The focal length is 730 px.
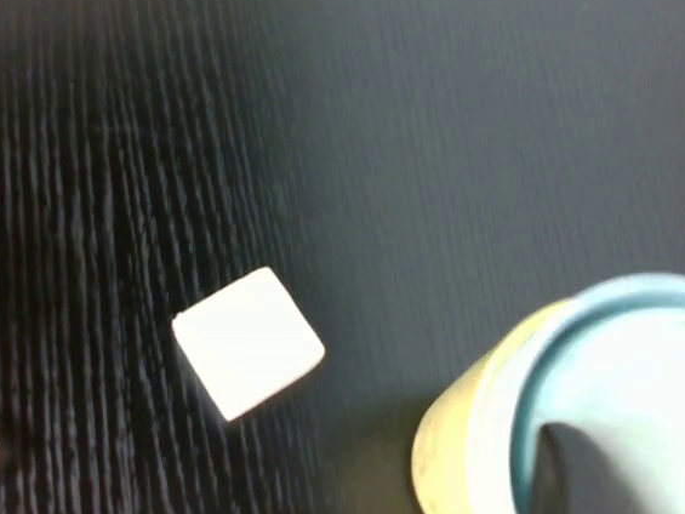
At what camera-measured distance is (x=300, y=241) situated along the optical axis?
0.945ft

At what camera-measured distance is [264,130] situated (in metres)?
0.30

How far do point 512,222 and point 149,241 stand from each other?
0.489 ft

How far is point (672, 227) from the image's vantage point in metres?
0.33

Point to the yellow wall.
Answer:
(457, 456)

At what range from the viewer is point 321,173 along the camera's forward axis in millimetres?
300

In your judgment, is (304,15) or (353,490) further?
(304,15)

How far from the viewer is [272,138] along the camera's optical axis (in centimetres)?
30.1

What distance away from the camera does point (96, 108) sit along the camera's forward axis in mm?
290

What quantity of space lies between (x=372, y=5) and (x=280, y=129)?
0.256 ft

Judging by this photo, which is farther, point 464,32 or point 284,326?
point 464,32

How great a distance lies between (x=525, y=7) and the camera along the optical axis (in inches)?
13.86

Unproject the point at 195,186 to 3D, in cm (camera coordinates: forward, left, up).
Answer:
(28.7, 5.7, 2.8)

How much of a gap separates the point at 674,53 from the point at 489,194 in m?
0.13

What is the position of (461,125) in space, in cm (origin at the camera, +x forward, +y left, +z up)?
(32.3, -5.2, 5.8)

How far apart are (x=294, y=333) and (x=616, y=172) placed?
16.7cm

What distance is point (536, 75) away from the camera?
0.34 m
